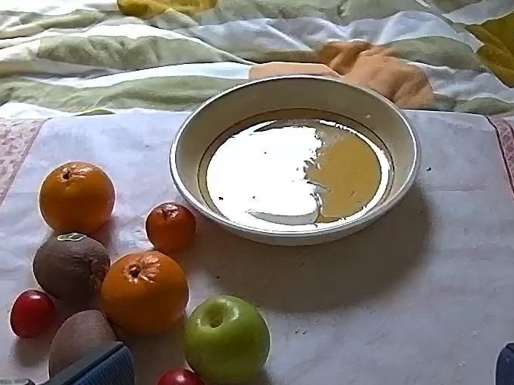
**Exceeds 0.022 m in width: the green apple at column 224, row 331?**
Yes

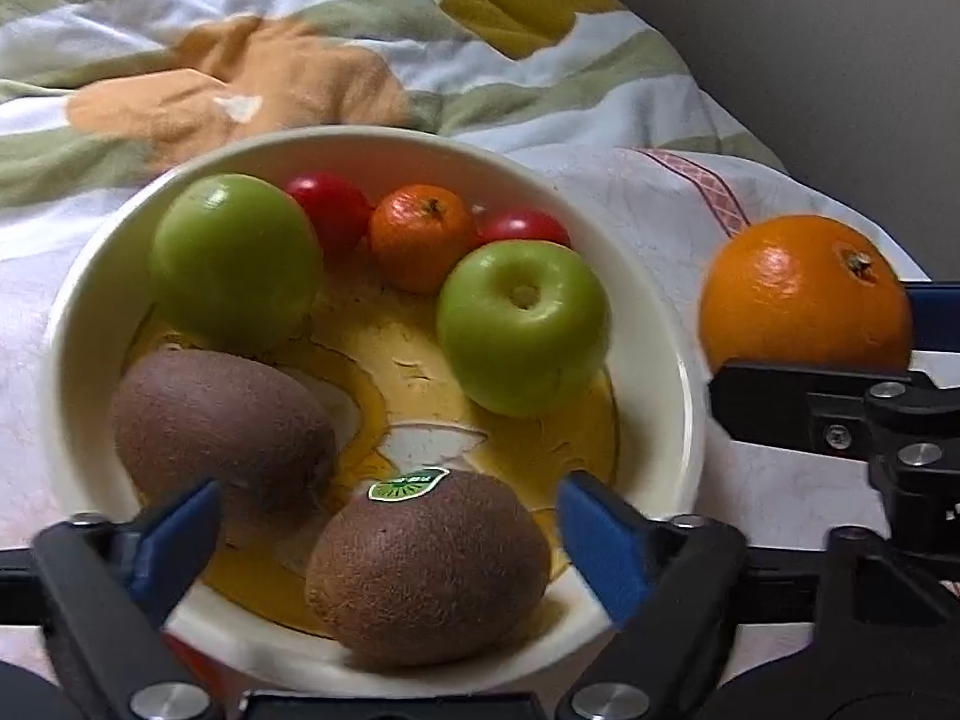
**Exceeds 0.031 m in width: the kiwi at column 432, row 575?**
Yes

